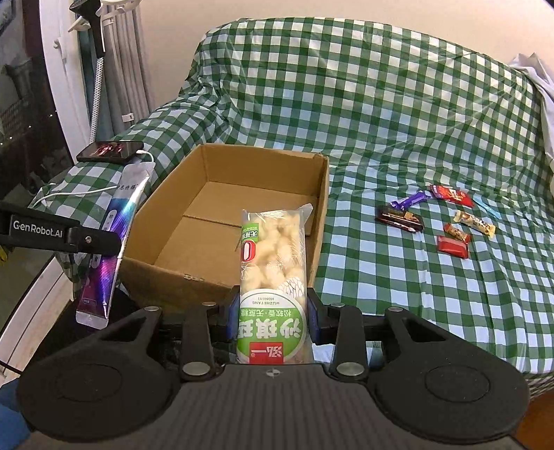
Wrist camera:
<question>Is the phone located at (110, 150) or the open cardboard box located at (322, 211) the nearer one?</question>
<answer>the open cardboard box</answer>
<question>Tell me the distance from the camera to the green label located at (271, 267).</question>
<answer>14.1 cm</answer>
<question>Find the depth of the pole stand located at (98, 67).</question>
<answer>61.8 cm</answer>
